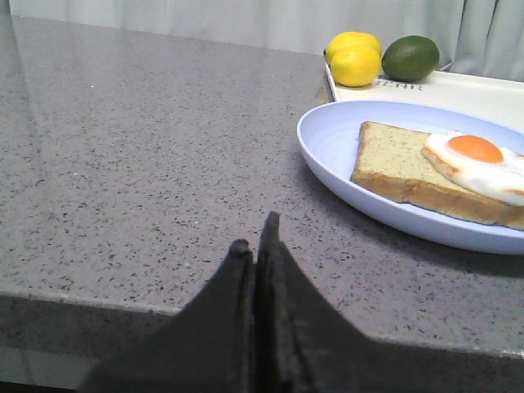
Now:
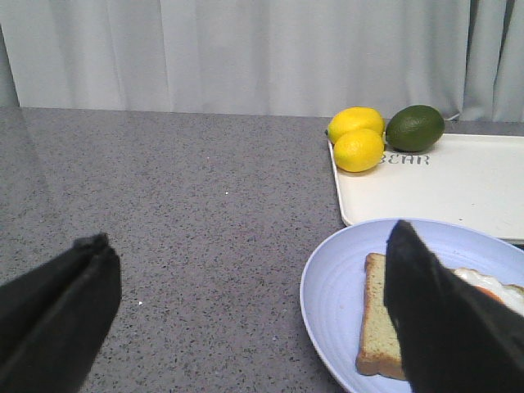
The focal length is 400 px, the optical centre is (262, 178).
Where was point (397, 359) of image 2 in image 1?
[392, 178]
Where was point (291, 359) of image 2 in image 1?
[283, 185]
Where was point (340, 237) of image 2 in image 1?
[336, 108]
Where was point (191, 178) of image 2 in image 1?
[186, 75]
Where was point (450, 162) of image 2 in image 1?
[442, 91]
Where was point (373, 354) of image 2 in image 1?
[368, 172]
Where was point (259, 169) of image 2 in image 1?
[254, 77]
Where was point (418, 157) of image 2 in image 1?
[412, 85]
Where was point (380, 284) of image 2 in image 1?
[375, 138]
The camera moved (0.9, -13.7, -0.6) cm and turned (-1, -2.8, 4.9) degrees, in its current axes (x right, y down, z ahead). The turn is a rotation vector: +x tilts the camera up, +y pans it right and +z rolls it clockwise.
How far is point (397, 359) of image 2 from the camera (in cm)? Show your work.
Same point in image 1: (392, 178)
Lens distortion: small
With the camera's turn undone = (392, 178) rotated by (1, 2.8, -4.9) degrees = (413, 159)
Disparity in y = 159 - 359 = -200 px
Pixels from centre = 159 - 178 = -19 px
Depth = (focal length * move down - pixels from centre * move ahead) / disparity = (400 * (-13.7) - (-19) * (-0.6)) / (-200) = (-5480 - 11.4) / (-200) = -5491.4 / (-200) = 27.5 cm
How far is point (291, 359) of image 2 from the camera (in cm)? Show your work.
Same point in image 1: (283, 185)
Lens distortion: small
With the camera's turn undone = (283, 185) rotated by (1, 2.8, -4.9) degrees = (303, 175)
Disparity in y = 175 - 359 = -184 px
Pixels from centre = 175 - 178 = -3 px
Depth = (focal length * move down - pixels from centre * move ahead) / disparity = (400 * (-13.7) - (-3) * (-0.6)) / (-184) = (-5480 - 1.8) / (-184) = -5481.8 / (-184) = 29.8 cm
